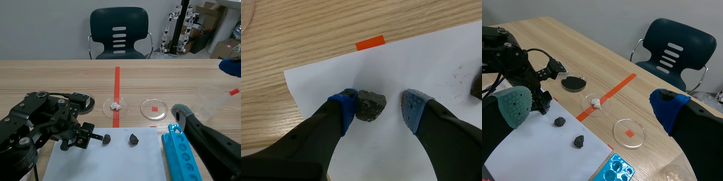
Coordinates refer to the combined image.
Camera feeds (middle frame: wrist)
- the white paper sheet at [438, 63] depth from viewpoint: 0.104 m.
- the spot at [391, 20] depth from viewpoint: 0.097 m.
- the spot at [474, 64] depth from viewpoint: 0.102 m.
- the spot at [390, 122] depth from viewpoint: 0.124 m.
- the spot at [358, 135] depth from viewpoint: 0.131 m.
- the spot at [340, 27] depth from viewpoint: 0.101 m.
